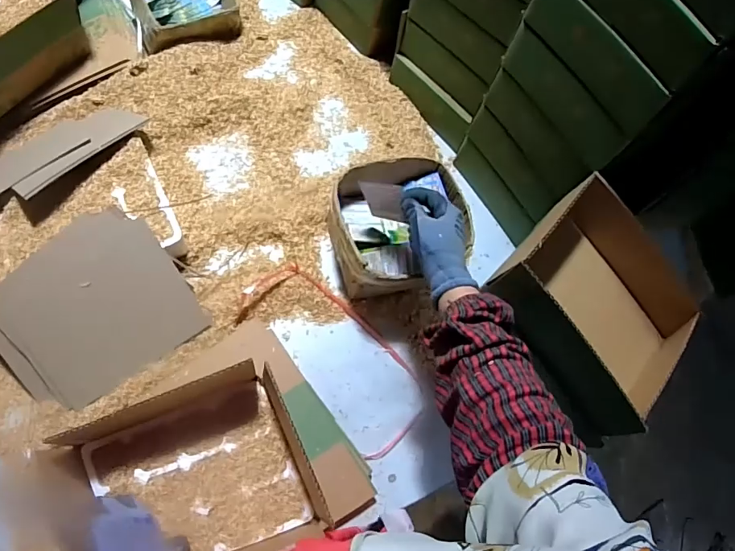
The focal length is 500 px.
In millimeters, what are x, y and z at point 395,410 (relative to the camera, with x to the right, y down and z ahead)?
(44, 194, 701)

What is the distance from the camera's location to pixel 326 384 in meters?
0.69

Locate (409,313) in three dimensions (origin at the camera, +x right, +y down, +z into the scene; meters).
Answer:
(0.063, 0.055, 0.737)

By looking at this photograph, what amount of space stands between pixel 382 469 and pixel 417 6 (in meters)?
0.71

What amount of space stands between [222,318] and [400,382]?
0.904ft

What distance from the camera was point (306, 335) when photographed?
0.71 meters

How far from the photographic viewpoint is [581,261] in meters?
0.64

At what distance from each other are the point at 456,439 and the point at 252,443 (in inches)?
9.27

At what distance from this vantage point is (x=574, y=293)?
619 millimetres

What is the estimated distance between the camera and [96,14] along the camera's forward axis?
0.81m

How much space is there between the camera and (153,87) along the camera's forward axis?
0.77m

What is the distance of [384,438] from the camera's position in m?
0.68

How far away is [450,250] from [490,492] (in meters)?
0.27

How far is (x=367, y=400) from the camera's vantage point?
0.70 meters

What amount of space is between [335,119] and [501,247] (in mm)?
363

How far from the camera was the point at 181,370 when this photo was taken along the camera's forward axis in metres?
0.64

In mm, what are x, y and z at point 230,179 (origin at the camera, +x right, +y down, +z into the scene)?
(-218, -159, 774)

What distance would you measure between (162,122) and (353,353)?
1.640ft
